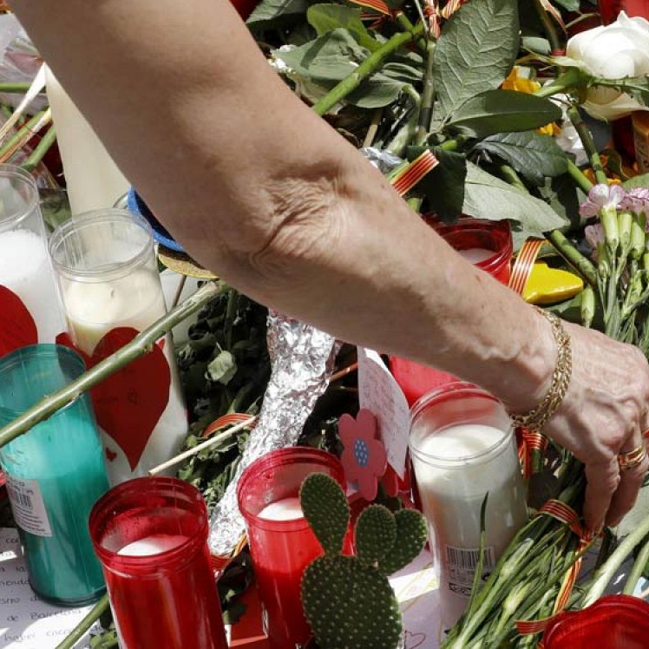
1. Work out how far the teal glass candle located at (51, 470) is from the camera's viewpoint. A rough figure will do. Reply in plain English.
1.2 m, roughly.
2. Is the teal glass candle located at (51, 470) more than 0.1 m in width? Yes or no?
no
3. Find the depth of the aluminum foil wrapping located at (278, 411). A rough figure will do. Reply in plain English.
It's 1.3 m away.
